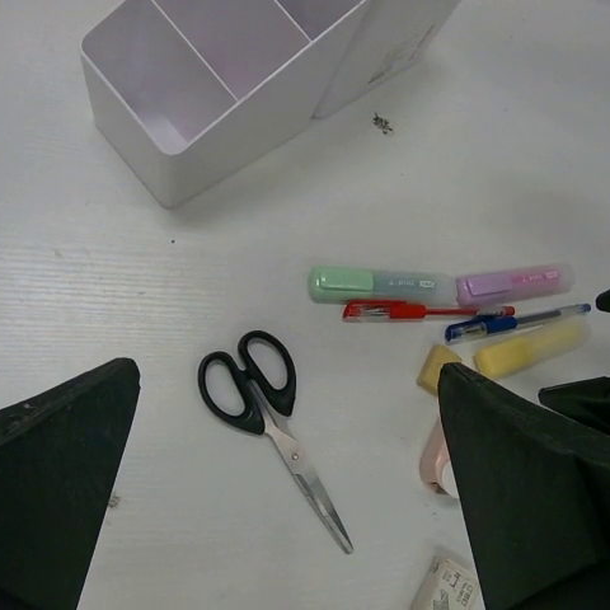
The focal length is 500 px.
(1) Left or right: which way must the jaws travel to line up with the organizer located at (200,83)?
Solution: Left.
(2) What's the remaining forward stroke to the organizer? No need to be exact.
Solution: 218 millimeters.
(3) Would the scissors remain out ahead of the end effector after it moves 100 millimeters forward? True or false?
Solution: False.
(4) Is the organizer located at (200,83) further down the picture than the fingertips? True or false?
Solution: False.
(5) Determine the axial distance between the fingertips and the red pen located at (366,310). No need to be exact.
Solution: 151 millimeters.
